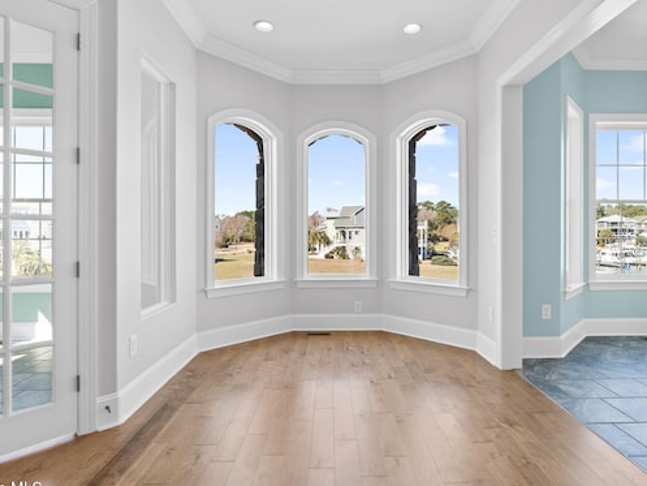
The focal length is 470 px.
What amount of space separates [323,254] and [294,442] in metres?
3.04

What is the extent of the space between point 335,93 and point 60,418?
13.3 ft

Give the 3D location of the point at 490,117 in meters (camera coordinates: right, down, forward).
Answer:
(1.48, -1.11, 4.10)

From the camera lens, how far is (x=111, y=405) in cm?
283

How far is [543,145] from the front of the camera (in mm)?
4118

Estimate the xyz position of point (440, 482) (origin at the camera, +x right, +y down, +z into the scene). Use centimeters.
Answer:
(53, 109, 214)

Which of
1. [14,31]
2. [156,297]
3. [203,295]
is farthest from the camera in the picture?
[203,295]

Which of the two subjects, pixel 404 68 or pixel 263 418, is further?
pixel 404 68

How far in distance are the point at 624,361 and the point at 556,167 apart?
180 centimetres

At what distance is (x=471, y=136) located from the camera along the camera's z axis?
4.49m

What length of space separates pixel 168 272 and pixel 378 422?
2102 mm

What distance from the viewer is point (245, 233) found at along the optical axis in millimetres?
5114

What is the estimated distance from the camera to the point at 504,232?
384cm

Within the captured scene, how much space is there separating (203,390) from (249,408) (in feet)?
1.75

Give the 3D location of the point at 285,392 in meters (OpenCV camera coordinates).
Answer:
(-0.26, 1.06, 3.36)

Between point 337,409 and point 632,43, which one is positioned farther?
point 632,43

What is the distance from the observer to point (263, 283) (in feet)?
16.6

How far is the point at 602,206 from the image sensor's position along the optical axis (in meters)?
5.05

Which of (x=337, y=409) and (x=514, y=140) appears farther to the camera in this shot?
(x=514, y=140)

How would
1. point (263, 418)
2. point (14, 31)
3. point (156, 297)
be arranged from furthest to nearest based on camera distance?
point (156, 297) → point (263, 418) → point (14, 31)

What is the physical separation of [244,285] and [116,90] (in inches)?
98.2

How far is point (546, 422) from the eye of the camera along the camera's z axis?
2786mm

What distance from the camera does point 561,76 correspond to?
165 inches
